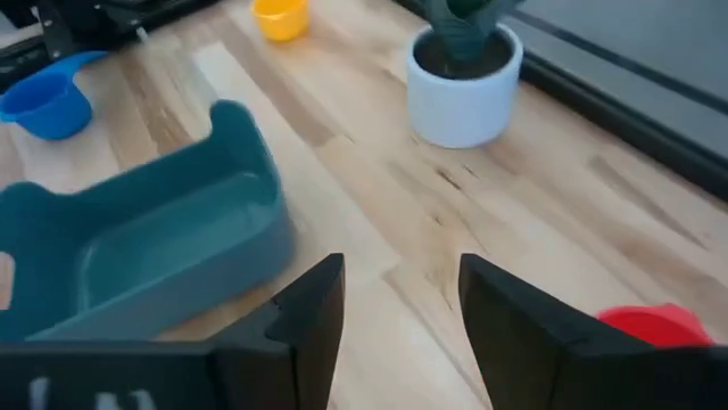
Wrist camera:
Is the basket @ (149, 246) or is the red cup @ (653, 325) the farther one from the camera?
Of the basket @ (149, 246) and the red cup @ (653, 325), the one sitting further away is the basket.
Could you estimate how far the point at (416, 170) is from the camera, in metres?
The range from the camera to the point at (416, 170) is 0.341 metres.
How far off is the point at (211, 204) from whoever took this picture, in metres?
The camera sees the point at (211, 204) at a depth of 0.341 metres.
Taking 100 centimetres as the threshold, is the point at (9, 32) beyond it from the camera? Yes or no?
no
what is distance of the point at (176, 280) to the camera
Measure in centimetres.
In camera coordinates, the point at (176, 280) has a depth of 22.1 centimetres.
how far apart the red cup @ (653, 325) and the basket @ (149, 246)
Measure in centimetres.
The straight-line distance between the red cup @ (653, 325) and the basket @ (149, 246) is 37.1 centimetres.
